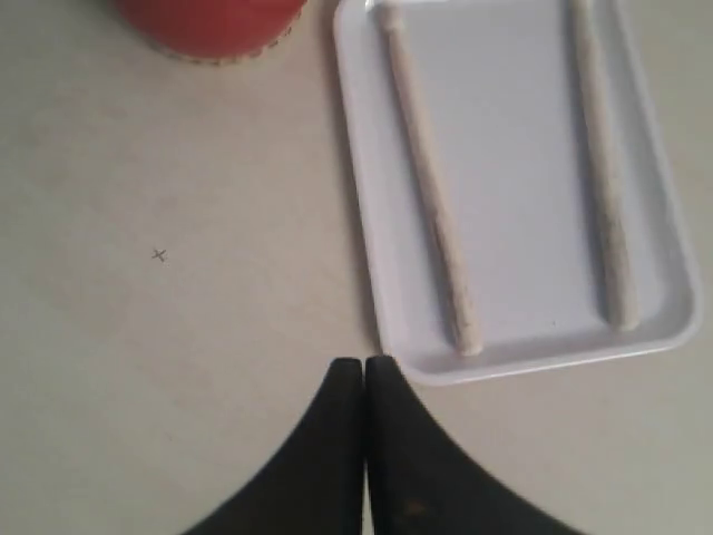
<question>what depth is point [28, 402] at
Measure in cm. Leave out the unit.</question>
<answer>31.1</answer>
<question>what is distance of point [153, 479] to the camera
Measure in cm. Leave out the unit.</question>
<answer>30.4</answer>
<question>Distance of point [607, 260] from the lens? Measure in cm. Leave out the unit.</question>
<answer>33.8</answer>
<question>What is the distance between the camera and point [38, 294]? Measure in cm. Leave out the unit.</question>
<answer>32.5</answer>
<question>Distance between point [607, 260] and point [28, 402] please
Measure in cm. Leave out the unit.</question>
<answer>34.7</answer>
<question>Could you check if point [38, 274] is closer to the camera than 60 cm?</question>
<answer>yes</answer>
